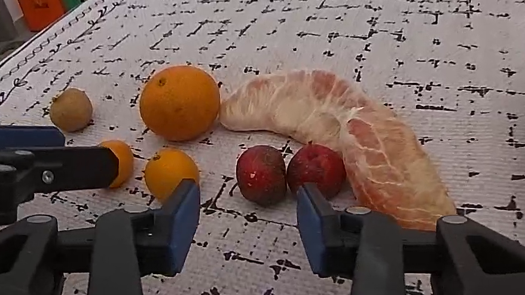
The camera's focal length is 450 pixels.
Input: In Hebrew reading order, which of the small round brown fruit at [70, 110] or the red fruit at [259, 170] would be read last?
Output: The small round brown fruit.
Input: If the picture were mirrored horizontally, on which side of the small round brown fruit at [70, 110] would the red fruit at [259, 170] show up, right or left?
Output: Left.
